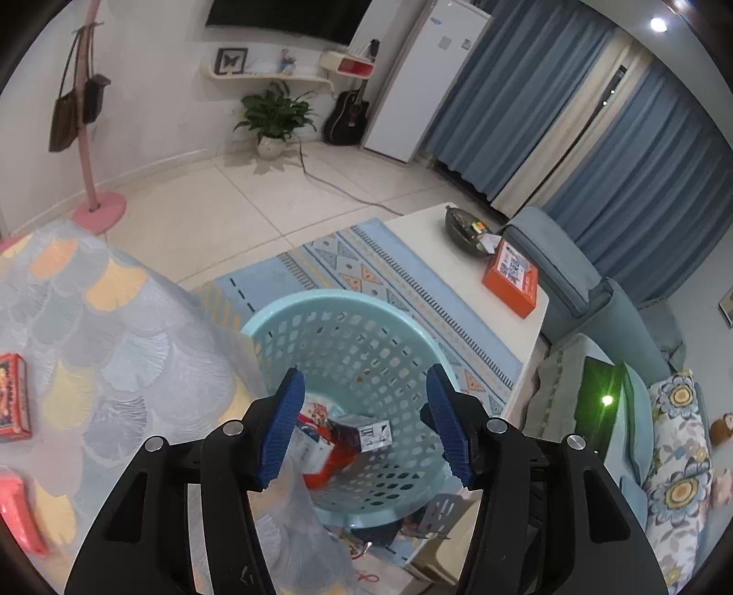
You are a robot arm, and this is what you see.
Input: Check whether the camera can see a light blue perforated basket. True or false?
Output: True
